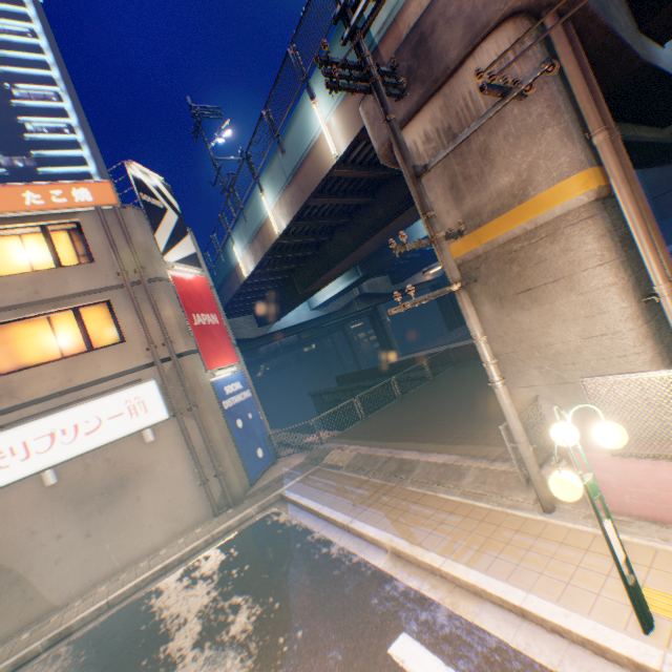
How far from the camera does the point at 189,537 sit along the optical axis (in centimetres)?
1073

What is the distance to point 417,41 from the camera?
6648mm

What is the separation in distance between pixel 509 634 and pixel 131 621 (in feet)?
27.2

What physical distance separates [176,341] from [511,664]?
12257 mm

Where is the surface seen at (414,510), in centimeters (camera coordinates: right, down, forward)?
(170, 379, 729)

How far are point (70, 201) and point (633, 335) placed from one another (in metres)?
16.1

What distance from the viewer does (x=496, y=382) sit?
18.6 ft

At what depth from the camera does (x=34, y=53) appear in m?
37.6

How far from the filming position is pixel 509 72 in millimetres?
5684

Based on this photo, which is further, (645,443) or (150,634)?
(150,634)

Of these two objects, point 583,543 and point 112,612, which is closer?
point 583,543

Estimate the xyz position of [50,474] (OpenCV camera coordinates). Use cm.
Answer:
(-820, 397, 966)

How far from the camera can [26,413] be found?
32.8 feet

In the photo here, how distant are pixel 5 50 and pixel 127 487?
172 feet

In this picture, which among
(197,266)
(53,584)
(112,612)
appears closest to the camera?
(112,612)

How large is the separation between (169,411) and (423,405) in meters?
9.83

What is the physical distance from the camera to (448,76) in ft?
21.0

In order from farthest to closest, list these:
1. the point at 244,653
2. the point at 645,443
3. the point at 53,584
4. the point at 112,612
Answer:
the point at 53,584 > the point at 112,612 > the point at 244,653 > the point at 645,443

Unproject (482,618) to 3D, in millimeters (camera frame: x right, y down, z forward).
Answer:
(1984, 3833, 4551)

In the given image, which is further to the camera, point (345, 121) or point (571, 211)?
point (345, 121)

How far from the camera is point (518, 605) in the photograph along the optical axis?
4340mm

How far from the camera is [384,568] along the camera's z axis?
20.4 ft

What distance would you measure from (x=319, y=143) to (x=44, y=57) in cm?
4922
